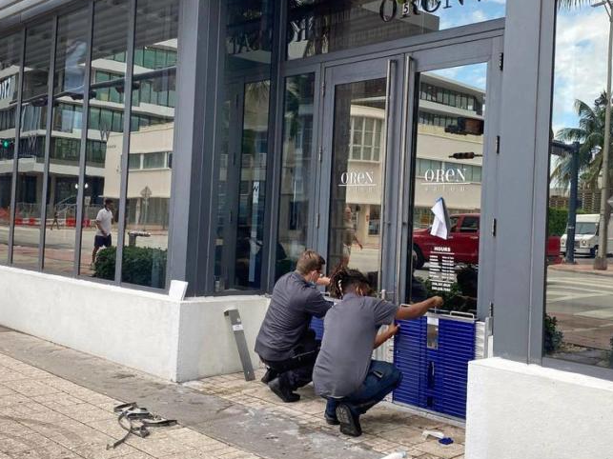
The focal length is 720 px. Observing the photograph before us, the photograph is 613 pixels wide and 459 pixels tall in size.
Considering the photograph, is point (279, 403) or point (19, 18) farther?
point (19, 18)

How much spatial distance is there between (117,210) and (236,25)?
8.04 feet

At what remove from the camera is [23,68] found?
10.4 metres

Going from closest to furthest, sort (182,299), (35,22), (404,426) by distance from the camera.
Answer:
(404,426), (182,299), (35,22)

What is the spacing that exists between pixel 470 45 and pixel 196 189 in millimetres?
2995

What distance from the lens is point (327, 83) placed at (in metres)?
7.24

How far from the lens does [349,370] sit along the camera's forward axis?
534cm

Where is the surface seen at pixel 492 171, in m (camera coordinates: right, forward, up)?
(1.48, 5.73, 0.46)

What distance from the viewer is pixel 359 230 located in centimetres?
678

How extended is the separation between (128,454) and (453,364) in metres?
2.59

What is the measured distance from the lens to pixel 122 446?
16.5ft

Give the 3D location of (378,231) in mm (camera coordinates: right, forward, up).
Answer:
(658, 6548, -22)

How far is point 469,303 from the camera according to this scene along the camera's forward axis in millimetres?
5891

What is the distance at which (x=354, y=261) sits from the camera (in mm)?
6851

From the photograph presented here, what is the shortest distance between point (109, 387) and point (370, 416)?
2.52 m

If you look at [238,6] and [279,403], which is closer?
[279,403]

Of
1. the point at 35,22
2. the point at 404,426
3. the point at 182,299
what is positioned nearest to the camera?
the point at 404,426

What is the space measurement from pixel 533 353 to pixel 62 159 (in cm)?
682

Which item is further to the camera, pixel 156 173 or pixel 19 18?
pixel 19 18

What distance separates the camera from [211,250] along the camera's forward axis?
7384 mm

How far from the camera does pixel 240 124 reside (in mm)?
7696

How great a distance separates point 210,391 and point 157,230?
1890mm

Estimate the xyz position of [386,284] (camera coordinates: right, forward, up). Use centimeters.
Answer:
(72, 651, -50)
